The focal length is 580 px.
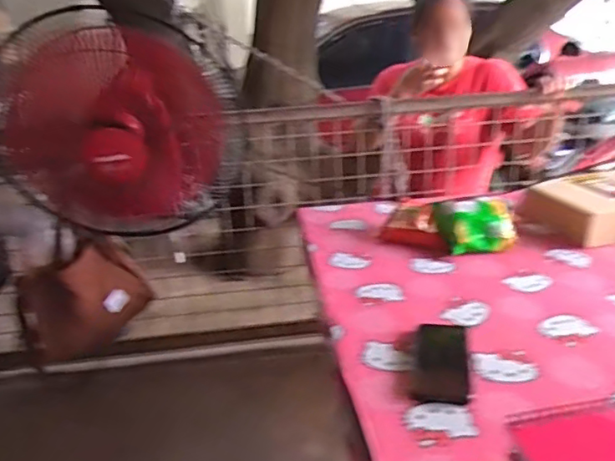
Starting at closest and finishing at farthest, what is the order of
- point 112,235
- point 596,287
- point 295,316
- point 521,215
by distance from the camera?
1. point 596,287
2. point 521,215
3. point 112,235
4. point 295,316

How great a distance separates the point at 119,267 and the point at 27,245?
0.23 meters

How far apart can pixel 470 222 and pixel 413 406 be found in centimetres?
48.6

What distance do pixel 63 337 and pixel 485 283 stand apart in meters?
0.98

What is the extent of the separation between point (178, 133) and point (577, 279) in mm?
856

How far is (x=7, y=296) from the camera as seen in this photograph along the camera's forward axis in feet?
4.52

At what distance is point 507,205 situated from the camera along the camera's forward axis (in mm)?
1183

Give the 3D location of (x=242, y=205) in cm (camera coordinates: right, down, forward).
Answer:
(-15.6, -6.1, 140.7)

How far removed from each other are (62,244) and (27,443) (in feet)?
2.04

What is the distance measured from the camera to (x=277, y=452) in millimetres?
1689

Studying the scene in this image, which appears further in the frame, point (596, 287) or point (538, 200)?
point (538, 200)

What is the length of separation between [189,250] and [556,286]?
84.9cm

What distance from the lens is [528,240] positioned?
1.12 m

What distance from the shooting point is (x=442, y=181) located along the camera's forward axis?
146.5 centimetres

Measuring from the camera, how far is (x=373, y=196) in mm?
1459

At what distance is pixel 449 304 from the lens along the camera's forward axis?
3.080 ft

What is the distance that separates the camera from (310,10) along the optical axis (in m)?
2.72

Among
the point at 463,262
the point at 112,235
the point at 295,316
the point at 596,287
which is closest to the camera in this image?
the point at 596,287

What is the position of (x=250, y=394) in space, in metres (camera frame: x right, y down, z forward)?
(-0.163, 0.468, 1.664)

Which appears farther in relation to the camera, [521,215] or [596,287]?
[521,215]

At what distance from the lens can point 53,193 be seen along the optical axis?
1313 millimetres

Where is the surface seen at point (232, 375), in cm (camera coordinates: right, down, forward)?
(-21.1, 41.0, 164.8)

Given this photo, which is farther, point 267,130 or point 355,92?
point 355,92
